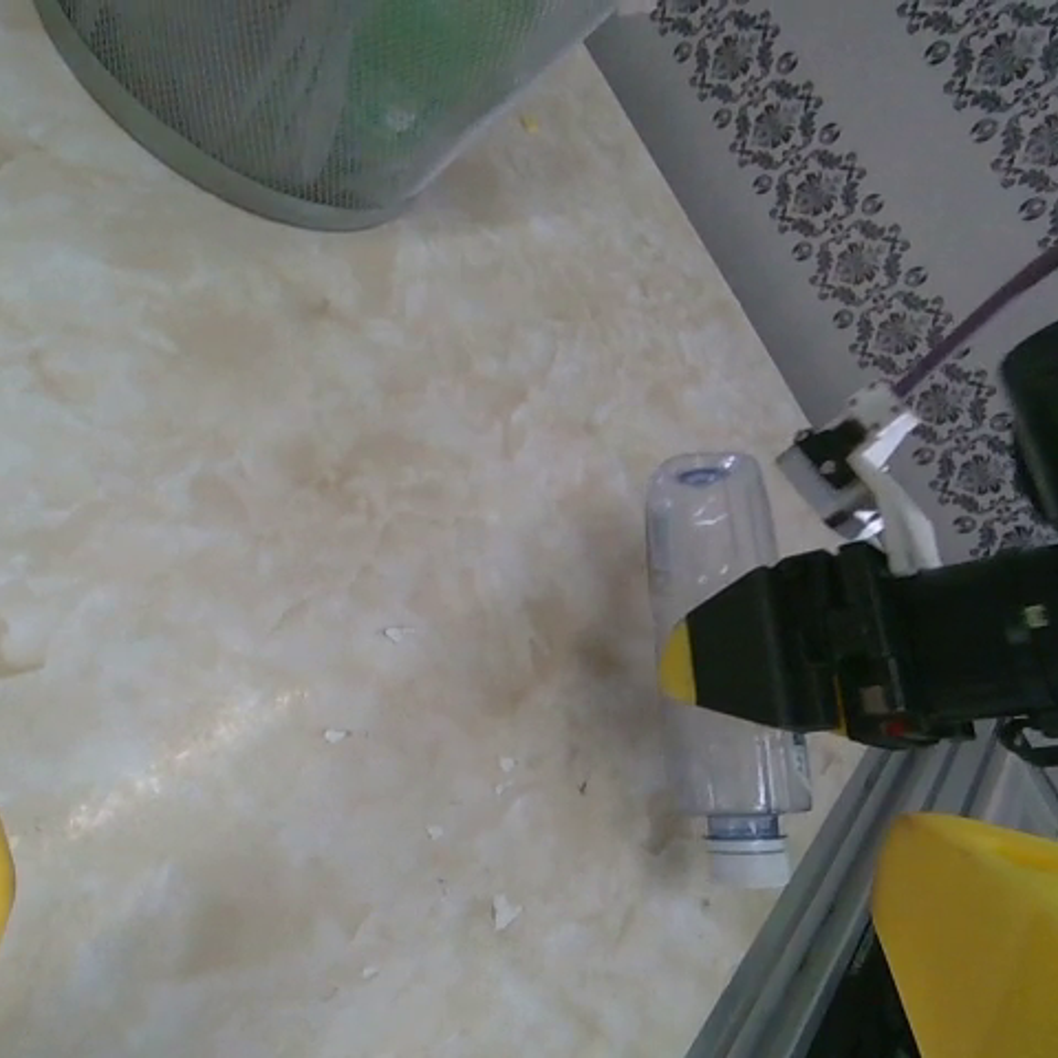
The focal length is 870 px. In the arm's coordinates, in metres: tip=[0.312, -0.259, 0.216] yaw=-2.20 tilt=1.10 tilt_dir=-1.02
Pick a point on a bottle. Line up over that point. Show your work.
Bottle: at (737, 772)
Going straight down, the gripper lands at: (1, 947)
Gap right in the picture ~ 0.247 m
Gap up in the picture ~ 0.073 m
Picture right, in the arm's axes = (cos(yaw), sin(yaw)) = (cos(-2.20), sin(-2.20)) = (-0.589, -0.808)
Picture up, in the arm's axes = (-sin(yaw), cos(yaw)) = (0.808, -0.589)
Move = gap right * picture right + gap up * picture up = 0.247 * (-0.589, -0.808) + 0.073 * (0.808, -0.589) = (-0.086, -0.243) m
Goal = tip + move = (0.312, -0.259) + (-0.086, -0.243) = (0.226, -0.502) m
Distance to move = sqrt((-0.086)**2 + (-0.243)**2) = 0.258 m
Lined up to begin with (within 0.02 m)? 0.258 >= 0.02, so no
